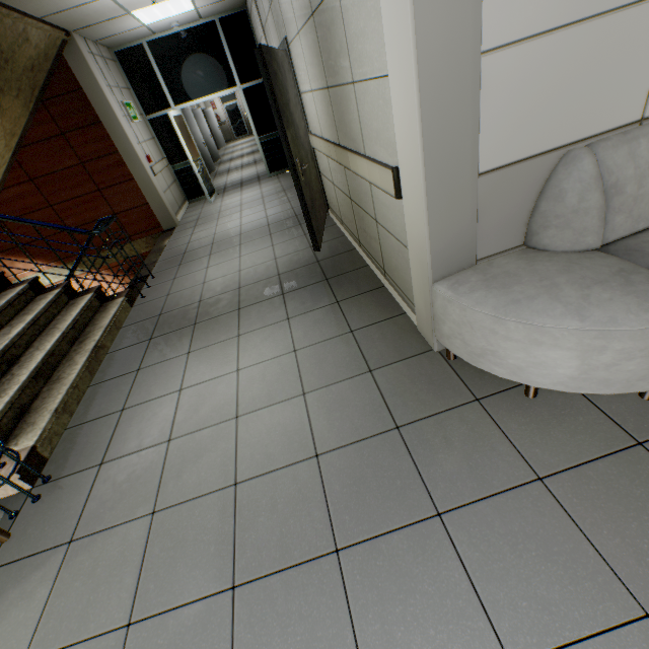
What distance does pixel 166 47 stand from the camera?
22.9ft

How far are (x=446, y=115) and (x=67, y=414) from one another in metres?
3.47

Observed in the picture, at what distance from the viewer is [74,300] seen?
13.2 ft

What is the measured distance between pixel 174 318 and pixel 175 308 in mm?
249

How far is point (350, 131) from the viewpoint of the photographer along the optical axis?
2.63 m

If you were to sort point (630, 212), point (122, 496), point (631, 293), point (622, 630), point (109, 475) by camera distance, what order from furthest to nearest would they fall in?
point (109, 475) → point (122, 496) → point (630, 212) → point (631, 293) → point (622, 630)

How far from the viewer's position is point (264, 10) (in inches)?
191

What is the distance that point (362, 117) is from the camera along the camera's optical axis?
2238 millimetres

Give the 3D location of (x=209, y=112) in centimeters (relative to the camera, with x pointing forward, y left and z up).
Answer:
(1834, 651, 1201)

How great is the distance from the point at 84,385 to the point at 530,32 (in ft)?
13.1

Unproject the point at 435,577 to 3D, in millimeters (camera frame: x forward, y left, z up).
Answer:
(1331, -455, -1038)

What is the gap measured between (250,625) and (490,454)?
1.33 m

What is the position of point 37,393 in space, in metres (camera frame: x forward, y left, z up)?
(2.87, 2.54, -0.61)

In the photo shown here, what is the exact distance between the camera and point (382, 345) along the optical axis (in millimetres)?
2490

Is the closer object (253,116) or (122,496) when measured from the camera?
(122,496)

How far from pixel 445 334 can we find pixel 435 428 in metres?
0.57

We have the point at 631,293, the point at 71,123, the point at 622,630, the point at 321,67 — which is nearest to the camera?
the point at 622,630

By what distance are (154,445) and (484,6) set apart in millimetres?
2982

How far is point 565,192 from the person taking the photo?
1.67m

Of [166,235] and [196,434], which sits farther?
[166,235]

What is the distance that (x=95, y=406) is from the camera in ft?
9.24

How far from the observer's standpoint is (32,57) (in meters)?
4.71
